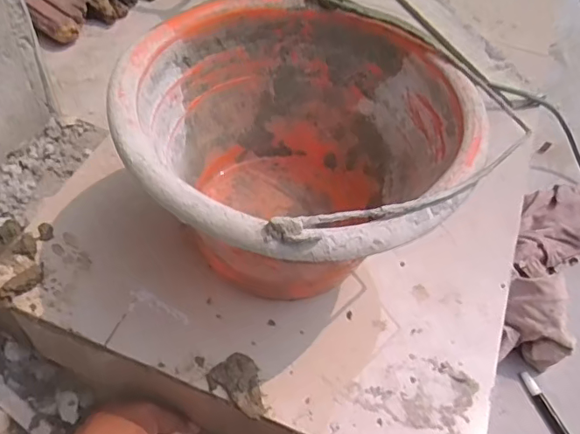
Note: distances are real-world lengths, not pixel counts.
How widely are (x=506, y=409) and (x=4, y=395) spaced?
492 mm

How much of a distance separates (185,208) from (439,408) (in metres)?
0.26

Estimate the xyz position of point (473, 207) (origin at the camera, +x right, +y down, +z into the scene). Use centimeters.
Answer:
(18.3, -0.9, 52.5)

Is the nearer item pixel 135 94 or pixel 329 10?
pixel 135 94

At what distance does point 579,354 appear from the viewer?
553mm

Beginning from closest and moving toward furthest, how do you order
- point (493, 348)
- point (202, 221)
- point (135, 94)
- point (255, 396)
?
1. point (202, 221)
2. point (135, 94)
3. point (255, 396)
4. point (493, 348)

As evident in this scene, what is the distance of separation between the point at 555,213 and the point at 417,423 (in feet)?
1.15

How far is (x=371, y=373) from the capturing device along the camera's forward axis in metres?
0.41

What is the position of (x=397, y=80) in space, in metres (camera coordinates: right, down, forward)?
(0.088, -0.112, 0.432)

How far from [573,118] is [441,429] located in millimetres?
585

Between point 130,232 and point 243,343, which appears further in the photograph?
point 130,232

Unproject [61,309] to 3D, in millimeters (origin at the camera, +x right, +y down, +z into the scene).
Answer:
(-189, 77, 418)

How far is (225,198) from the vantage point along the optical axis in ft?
1.62

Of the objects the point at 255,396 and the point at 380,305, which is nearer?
the point at 255,396

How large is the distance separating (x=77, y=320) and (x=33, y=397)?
0.16 metres

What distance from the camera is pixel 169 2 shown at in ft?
2.25

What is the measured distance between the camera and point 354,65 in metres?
0.45

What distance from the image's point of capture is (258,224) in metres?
0.29

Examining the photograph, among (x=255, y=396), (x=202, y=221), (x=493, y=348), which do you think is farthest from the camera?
(x=493, y=348)

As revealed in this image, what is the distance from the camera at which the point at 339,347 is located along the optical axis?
1.393 ft

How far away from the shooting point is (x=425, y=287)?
0.47 metres

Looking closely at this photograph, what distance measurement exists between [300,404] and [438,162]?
21.0 centimetres

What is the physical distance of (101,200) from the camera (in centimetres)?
48.0
